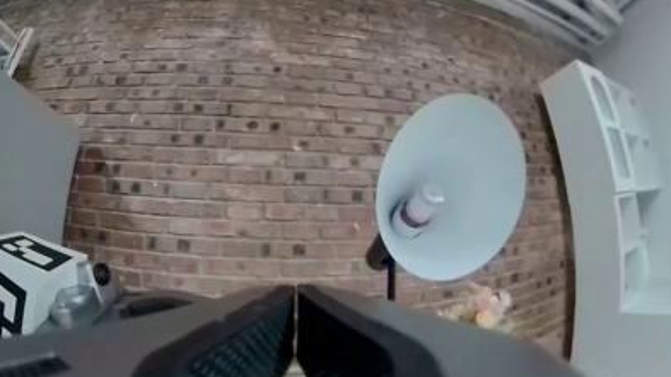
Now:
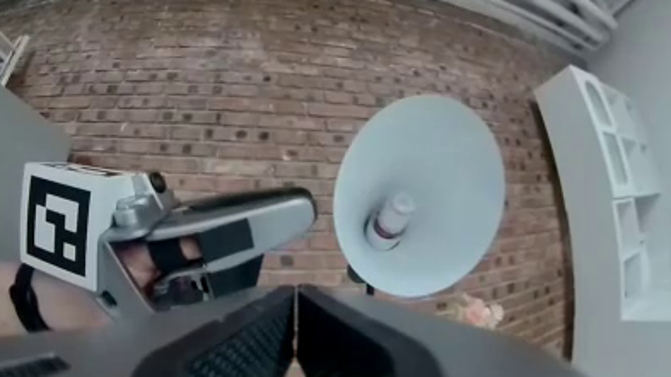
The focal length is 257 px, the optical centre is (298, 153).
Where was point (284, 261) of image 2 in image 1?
[296, 250]
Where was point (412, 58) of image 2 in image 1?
[420, 50]
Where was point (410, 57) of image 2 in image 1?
[419, 48]
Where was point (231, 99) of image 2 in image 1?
[241, 90]
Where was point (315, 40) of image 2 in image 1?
[324, 30]
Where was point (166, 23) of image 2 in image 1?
[173, 13]
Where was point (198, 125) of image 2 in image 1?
[209, 116]
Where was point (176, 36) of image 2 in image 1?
[184, 27]
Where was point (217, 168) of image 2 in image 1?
[229, 158]
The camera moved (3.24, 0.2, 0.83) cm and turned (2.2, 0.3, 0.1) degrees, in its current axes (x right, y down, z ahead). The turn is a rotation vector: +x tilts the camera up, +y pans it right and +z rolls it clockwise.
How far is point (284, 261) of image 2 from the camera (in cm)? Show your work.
Same point in image 1: (296, 250)
Lens distortion: small
Corrected for the turn = (296, 250) rotated by (-2.2, -0.3, -0.1) degrees = (295, 261)
Parallax in x = 295 − 284 = 11 px
Pixels from centre = 295 − 298 = -3 px
Depth = (focal length × move right − pixels from centre × move ahead) / parallax = (257 × 3.24 − (-3) × 0.83) / 11 = (832.68 − (-2.49)) / 11 = 835.17 / 11 = 75.9 cm
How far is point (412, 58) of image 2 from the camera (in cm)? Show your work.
Same point in image 1: (420, 50)
Lens distortion: too large to triangulate
Estimated depth ≈ 109.7 cm
